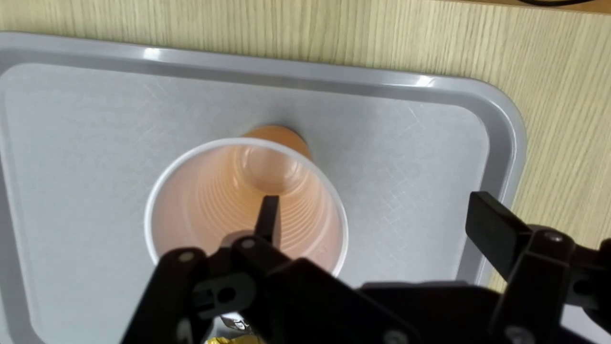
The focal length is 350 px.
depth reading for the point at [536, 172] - 28 cm.
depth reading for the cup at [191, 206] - 19 cm.
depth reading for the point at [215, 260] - 11 cm.
